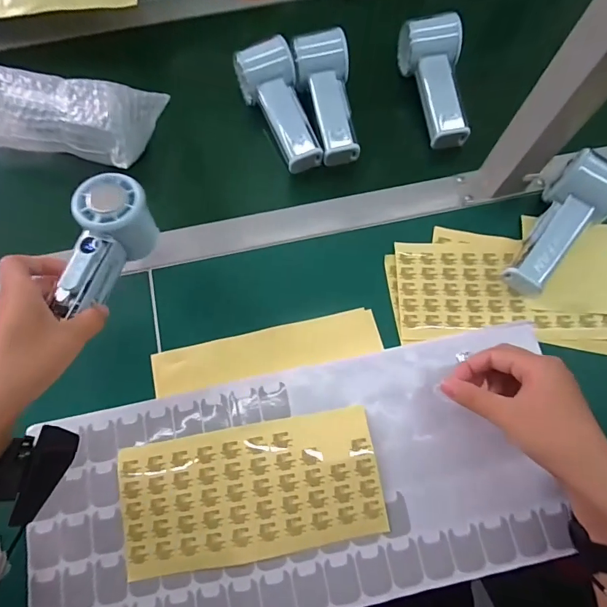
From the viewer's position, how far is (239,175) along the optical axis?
747 mm

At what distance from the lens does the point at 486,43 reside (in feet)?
2.121

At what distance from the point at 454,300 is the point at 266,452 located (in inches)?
9.45

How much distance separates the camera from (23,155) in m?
0.485

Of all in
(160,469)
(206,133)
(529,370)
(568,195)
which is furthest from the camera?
(206,133)

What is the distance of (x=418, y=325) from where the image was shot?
404 mm

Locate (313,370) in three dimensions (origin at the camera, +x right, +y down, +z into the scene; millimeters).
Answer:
(9, 63, 372)

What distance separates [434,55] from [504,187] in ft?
0.581

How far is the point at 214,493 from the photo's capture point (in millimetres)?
327

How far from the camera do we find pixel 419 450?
1.152 ft

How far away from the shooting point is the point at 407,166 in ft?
2.326

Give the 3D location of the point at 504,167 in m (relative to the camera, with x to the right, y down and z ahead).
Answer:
(0.202, -0.136, 0.414)

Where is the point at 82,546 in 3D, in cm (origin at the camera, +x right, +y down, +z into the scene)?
(-18.6, 20.4, 32.3)

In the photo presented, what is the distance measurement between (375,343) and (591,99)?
0.872ft

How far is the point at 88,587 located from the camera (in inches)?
12.35

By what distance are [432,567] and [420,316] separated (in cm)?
22.1

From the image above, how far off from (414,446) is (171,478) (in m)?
0.213

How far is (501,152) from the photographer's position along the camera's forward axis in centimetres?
41.6

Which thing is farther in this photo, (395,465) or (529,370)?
(395,465)

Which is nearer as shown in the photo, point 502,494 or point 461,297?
point 502,494

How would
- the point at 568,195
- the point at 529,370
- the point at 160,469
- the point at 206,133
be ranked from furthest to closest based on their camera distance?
the point at 206,133, the point at 568,195, the point at 160,469, the point at 529,370

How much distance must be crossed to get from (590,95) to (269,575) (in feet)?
1.499

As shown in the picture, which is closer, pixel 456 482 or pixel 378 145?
pixel 456 482
